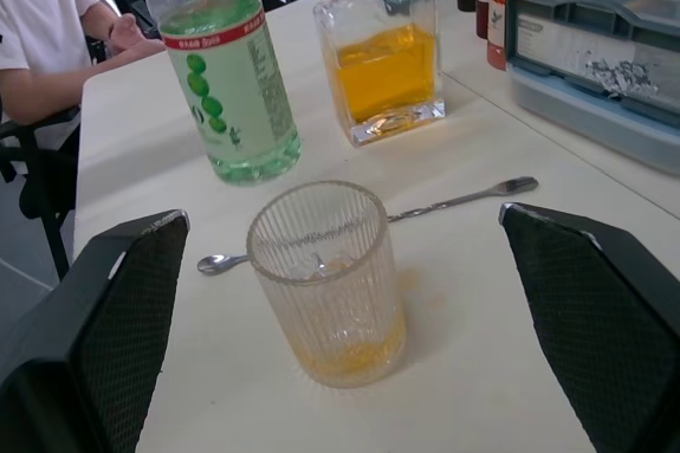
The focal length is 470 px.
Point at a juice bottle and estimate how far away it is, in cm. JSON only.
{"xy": [202, 0], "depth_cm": 30.2}
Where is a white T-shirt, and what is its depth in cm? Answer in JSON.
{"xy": [34, 12], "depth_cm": 95.1}
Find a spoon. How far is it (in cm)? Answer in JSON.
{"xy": [215, 264], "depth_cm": 33.4}
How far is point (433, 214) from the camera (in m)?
0.331
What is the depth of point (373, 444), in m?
0.225
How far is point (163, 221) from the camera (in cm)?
8.8
